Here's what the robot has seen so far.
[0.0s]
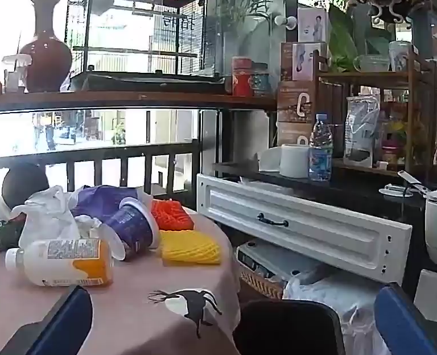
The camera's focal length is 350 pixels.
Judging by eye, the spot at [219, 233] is 64 centimetres from the camera.
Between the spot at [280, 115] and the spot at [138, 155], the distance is 77 centimetres.
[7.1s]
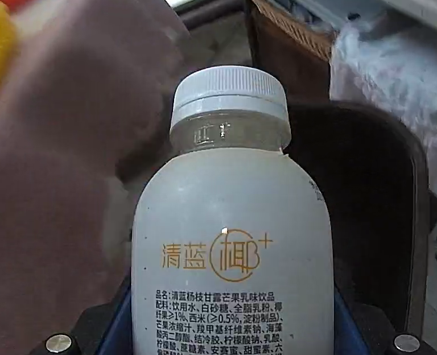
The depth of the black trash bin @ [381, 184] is 32 centimetres.
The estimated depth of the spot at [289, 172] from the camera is 10 centimetres.
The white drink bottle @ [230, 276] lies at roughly 8 centimetres from the camera.
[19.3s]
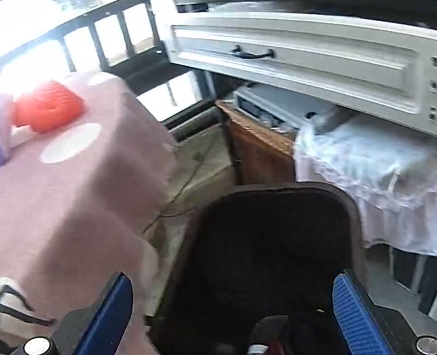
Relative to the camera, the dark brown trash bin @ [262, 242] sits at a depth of 49 centimetres.
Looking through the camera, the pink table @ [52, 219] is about 22 centimetres away.
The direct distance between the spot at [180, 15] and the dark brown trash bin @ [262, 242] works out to 59 centimetres.
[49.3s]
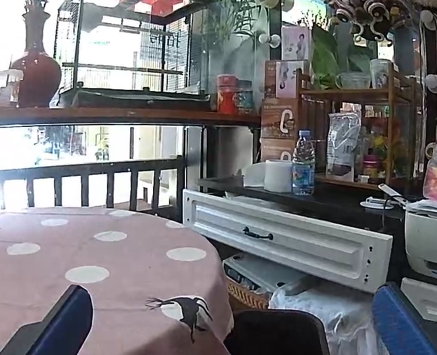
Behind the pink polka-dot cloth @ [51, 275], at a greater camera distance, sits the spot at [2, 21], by 76 centimetres.
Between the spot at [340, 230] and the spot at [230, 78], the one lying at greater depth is the spot at [230, 78].
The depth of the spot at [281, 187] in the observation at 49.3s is 107 centimetres.
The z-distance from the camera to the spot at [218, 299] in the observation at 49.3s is 49 centimetres.
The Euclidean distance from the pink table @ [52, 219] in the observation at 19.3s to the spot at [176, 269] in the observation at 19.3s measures 19 centimetres.
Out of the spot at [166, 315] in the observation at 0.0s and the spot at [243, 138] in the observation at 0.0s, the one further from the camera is the spot at [243, 138] in the observation at 0.0s.
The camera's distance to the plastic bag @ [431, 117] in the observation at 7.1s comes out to 42 centimetres.
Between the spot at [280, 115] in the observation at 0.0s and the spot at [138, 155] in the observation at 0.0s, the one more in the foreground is the spot at [280, 115] in the observation at 0.0s.
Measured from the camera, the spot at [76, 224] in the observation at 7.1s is 15 centimetres away.
